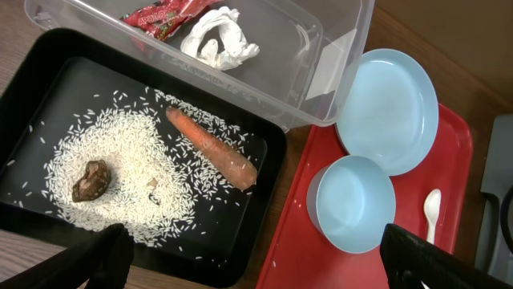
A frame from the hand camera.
the black tray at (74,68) vertical offset from gripper line, gripper frame (centimetres): 2.4 up
the black tray depth from viewpoint (centimetres): 28.0
the black tray left-right offset relative to the gripper (centimetres): 19.8 left
